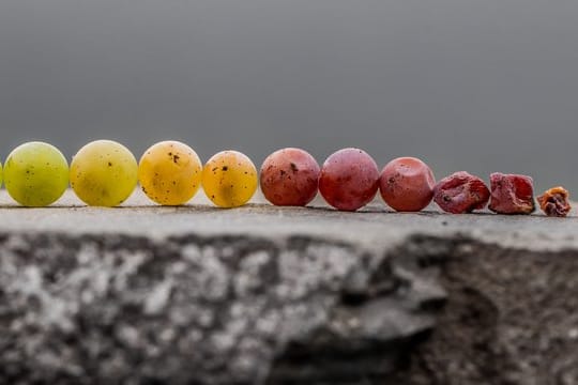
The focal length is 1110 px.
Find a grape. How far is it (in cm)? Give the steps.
Position in the image: (104, 173)
Endpoints: (73, 188), (135, 159)
Size in the image = √((135 - 73)² + (188 - 159)²) = 68 px
Actual size ≈ 1.6 cm
Distance from the camera = focal length · actual size / size in the image = 1110 · 1.6 / 68 = 26.1 cm
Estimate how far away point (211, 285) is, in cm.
18.7
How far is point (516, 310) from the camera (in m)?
0.20
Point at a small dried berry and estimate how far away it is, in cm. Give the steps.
Position in the image: (461, 193)
Endpoints: (434, 194), (489, 193)
Size in the image = √((489 - 434)² + (194 - 193)²) = 55 px
Actual size ≈ 1.3 cm
Distance from the camera = focal length · actual size / size in the image = 1110 · 1.3 / 55 = 26.2 cm
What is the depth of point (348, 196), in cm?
25.6
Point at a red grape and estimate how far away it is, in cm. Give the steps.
Position in the image: (349, 179)
Endpoints: (335, 208), (362, 150)
Size in the image = √((362 - 335)² + (208 - 150)²) = 64 px
Actual size ≈ 1.5 cm
Distance from the camera = focal length · actual size / size in the image = 1110 · 1.5 / 64 = 26.0 cm
